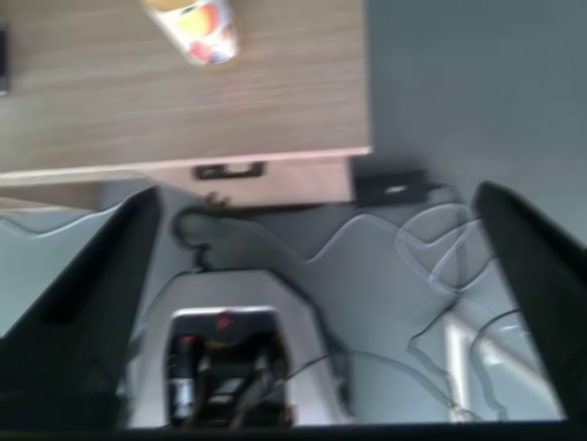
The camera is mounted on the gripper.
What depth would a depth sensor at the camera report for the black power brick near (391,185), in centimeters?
approx. 115.4 cm
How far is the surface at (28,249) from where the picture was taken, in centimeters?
approx. 129.7 cm
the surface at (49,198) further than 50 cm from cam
yes
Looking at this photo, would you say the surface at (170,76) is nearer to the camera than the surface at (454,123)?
yes
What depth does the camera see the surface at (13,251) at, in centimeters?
approx. 130.5 cm
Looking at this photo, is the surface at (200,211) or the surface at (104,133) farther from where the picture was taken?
the surface at (200,211)
